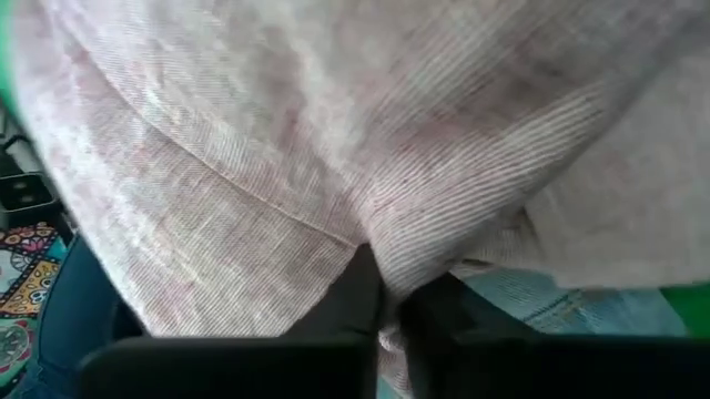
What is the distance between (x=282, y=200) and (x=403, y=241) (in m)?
0.055

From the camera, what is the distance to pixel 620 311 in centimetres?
11.3

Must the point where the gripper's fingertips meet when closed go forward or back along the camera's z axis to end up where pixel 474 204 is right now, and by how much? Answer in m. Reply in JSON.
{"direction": "back", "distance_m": 0.028}

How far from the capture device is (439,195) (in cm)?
8.3

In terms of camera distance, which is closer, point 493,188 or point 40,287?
point 493,188

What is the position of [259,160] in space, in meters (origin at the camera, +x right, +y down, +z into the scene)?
(-0.033, -0.014, 0.127)

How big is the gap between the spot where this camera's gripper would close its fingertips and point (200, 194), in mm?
77

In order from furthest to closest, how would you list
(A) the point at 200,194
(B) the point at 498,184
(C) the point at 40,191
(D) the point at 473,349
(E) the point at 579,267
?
(C) the point at 40,191 > (A) the point at 200,194 > (E) the point at 579,267 > (B) the point at 498,184 > (D) the point at 473,349

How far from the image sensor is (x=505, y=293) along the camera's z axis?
0.372ft

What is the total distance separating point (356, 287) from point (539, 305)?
2.82 inches

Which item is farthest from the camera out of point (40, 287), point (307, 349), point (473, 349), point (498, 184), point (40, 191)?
point (40, 287)

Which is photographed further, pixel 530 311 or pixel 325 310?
pixel 530 311

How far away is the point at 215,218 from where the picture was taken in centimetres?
13.3

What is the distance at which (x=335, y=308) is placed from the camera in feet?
0.212

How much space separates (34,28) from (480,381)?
9.55 inches

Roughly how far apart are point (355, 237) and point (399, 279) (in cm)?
3.3

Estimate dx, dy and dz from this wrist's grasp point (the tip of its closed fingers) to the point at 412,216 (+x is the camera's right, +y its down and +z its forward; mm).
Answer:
(3, -15, -24)

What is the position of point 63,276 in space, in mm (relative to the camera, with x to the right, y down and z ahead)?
(-531, 140, 650)

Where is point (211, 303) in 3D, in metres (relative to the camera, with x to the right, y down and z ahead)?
(-0.053, 0.038, 0.132)

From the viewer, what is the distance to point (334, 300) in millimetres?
68

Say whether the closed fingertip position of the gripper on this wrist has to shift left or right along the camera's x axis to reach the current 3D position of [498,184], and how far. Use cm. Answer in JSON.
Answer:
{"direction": "right", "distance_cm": 2.2}

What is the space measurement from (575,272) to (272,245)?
9.7cm

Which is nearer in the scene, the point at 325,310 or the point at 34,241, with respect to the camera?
the point at 325,310

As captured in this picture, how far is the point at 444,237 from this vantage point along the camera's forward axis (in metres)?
0.082

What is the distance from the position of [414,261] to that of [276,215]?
0.059 metres

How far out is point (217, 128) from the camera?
0.133 meters

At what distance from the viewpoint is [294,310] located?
123 mm
